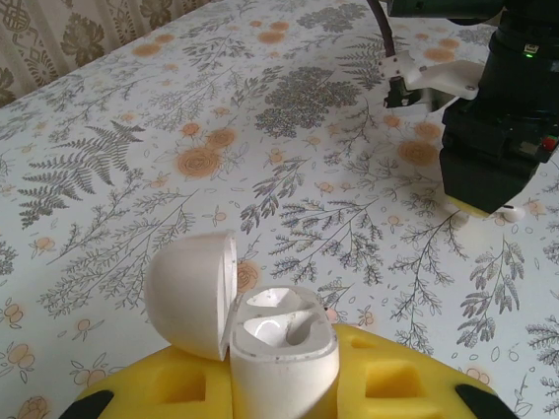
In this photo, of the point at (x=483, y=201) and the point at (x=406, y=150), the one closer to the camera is the point at (x=483, y=201).
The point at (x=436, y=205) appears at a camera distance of 33.9cm.
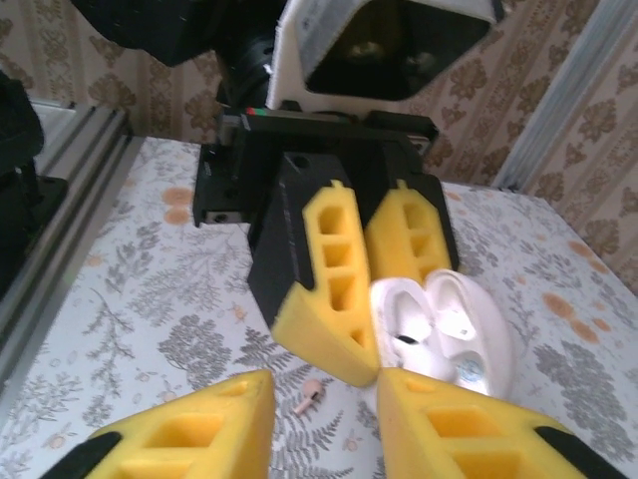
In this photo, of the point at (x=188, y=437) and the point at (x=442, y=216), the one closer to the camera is the point at (x=188, y=437).
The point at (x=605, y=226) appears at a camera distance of 61.1cm.
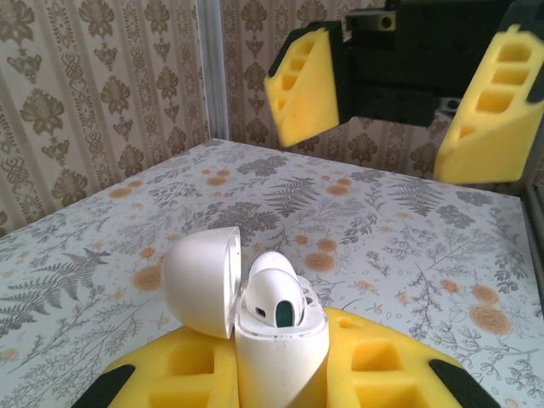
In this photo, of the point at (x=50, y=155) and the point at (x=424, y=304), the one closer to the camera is the point at (x=424, y=304).
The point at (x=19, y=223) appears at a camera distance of 53.1cm.
